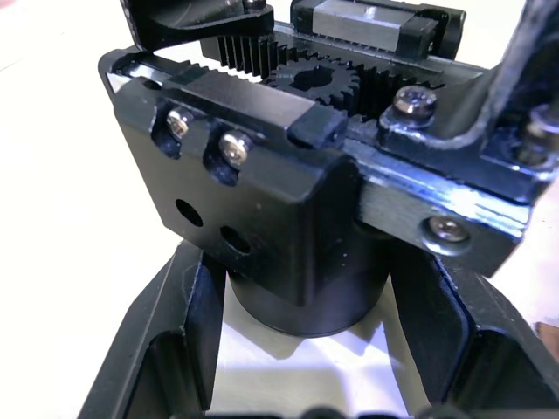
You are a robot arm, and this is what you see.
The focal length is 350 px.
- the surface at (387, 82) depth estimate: 6 cm
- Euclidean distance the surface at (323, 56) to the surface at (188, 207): 4 cm
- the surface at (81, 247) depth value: 11 cm
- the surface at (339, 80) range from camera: 6 cm
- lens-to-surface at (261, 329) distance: 9 cm
